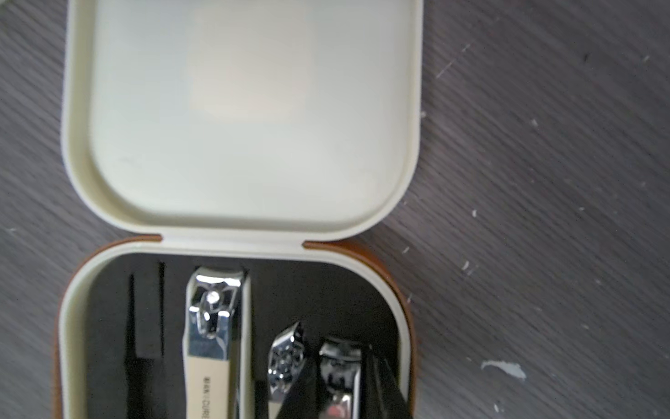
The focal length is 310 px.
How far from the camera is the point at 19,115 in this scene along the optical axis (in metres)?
0.108

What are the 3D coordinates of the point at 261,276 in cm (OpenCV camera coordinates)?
(-2.2, 1.8, 9.4)

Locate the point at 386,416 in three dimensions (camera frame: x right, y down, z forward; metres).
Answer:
(0.011, 0.041, 0.068)

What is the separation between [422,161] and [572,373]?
8.7cm

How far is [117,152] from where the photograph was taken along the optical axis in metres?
0.106

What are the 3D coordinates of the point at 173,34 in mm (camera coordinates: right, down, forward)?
(-51, -52, 99)

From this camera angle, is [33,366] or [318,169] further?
[33,366]

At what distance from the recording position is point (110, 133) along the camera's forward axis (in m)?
0.106

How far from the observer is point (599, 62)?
3.57 inches

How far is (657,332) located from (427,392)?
8.0 centimetres

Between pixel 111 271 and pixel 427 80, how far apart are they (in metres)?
0.113

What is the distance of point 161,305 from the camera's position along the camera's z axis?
99 millimetres

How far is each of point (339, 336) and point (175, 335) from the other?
0.051 metres

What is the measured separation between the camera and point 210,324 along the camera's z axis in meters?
0.095

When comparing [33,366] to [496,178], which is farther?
[33,366]

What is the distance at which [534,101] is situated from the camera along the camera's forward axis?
0.308 ft

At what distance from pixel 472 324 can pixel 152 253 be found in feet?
0.346

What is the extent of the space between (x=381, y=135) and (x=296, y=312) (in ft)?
0.190

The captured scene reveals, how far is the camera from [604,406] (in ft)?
0.342

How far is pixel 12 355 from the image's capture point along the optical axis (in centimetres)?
12.1
